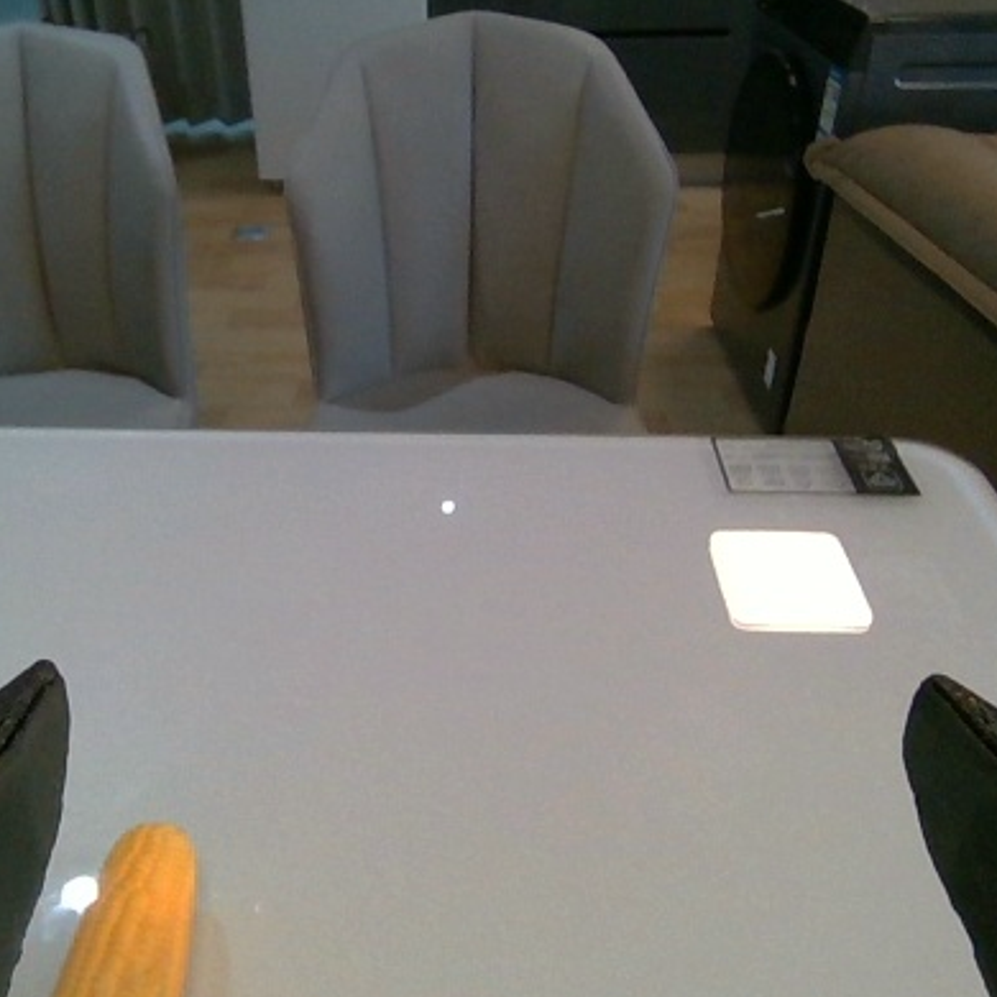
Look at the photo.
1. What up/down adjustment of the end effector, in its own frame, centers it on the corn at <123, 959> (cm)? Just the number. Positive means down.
27.4
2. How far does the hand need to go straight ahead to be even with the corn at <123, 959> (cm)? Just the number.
16.0
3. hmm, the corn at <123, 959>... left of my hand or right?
left
